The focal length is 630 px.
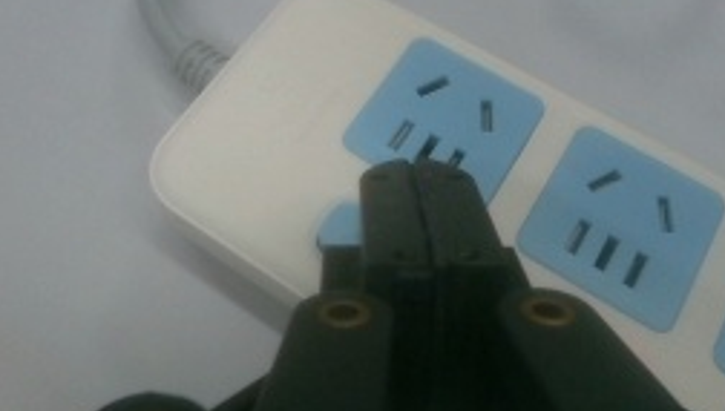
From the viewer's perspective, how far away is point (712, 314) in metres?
0.123

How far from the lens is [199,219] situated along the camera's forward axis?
13.0 cm

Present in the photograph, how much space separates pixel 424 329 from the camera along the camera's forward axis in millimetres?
80

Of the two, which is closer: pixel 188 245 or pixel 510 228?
pixel 510 228

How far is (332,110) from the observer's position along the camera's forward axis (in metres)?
0.138

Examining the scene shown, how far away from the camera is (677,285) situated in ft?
0.411

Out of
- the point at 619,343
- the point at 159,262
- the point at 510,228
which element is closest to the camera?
the point at 619,343

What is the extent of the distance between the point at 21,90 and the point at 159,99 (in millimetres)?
39

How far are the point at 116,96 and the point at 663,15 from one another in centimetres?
16.2

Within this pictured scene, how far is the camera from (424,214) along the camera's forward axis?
0.091 meters

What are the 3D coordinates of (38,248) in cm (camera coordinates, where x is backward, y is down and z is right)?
(-15.7, 1.1, -8.2)

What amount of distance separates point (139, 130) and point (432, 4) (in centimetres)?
9.2

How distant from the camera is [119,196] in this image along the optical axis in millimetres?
162

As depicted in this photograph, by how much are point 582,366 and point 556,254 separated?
0.219 ft

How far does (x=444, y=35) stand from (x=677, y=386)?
8.8cm

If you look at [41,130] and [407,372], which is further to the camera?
[41,130]

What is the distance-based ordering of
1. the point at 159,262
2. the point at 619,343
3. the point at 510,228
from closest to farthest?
the point at 619,343 → the point at 510,228 → the point at 159,262

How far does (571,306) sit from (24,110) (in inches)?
6.19

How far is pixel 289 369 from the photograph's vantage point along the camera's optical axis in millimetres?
63

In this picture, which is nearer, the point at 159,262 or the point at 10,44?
the point at 159,262

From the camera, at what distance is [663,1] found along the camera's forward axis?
187 millimetres

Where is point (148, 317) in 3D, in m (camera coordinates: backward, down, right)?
(-0.152, 0.027, -0.052)

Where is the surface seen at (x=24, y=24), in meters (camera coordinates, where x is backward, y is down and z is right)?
(-0.180, -0.054, -0.100)
